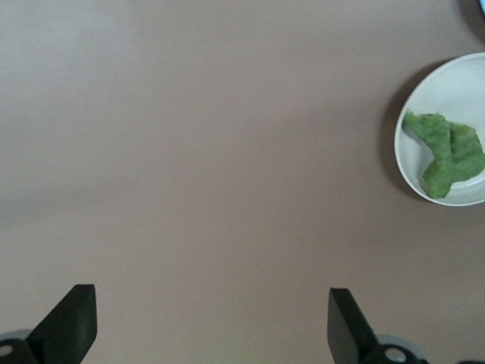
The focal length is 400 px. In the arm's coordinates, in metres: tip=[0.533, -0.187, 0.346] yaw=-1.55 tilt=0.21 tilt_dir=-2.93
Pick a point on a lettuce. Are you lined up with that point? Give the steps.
Lettuce: at (446, 152)
Going straight down, the gripper lands at: (217, 128)
Gap right in the picture ≈ 0.285 m
Gap up in the picture ≈ -0.033 m
Picture right, in the arm's axes = (cos(yaw), sin(yaw)) = (cos(-1.55), sin(-1.55)) = (0.021, -1.000)
Picture up, in the arm's axes = (-sin(yaw), cos(yaw)) = (1.000, 0.021)
Move = gap right × picture right + gap up × picture up = 0.285 × (0.021, -1.000) + (-0.033) × (1.000, 0.021) = (-0.027, -0.286) m
Goal = tip + move = (0.533, -0.187) + (-0.027, -0.286) = (0.506, -0.473) m
Distance to move = √((-0.027)² + (-0.286)²) = 0.287 m
Lined up (within 0.02 m)? 0.287 ≥ 0.02, so no
